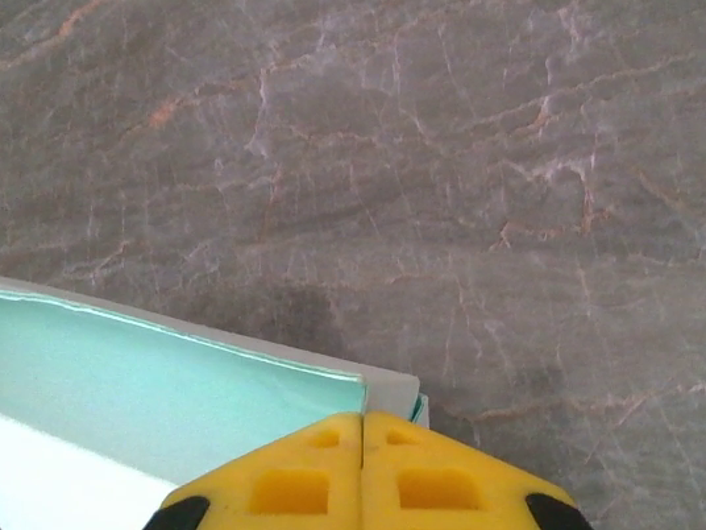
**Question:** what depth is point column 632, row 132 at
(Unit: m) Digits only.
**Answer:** 0.197

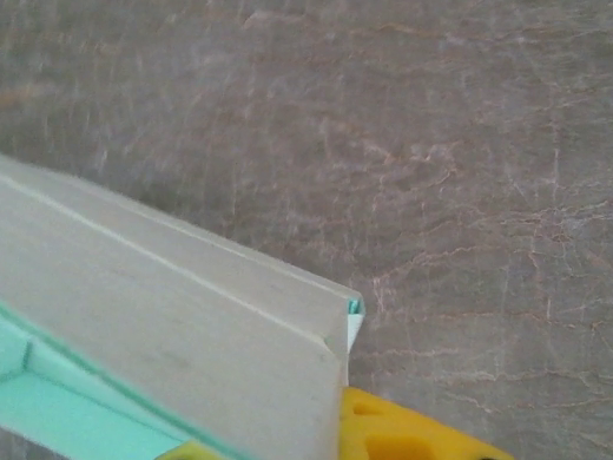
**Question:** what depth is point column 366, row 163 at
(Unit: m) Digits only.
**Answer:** 0.265

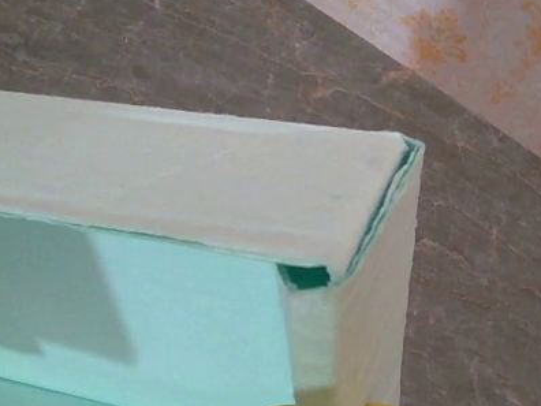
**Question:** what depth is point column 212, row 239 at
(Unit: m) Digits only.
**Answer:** 0.069

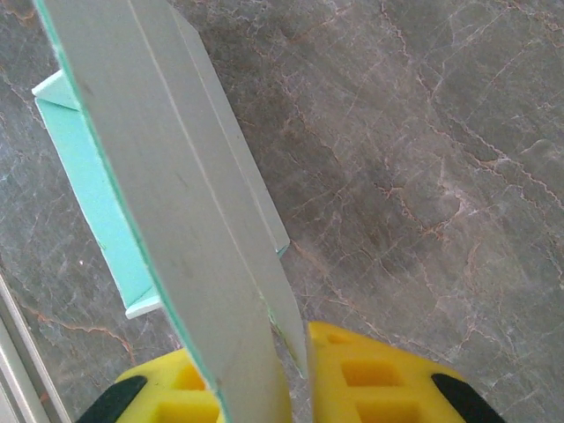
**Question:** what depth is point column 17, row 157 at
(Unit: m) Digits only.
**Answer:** 0.268

